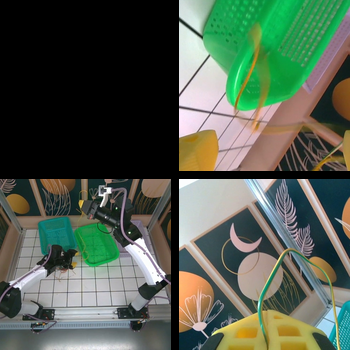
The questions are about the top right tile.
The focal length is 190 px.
### How far am I from the green basket @ (282, 12), measured at the fingertips? I need it in centimeters. A rough figure will do.
~31 cm

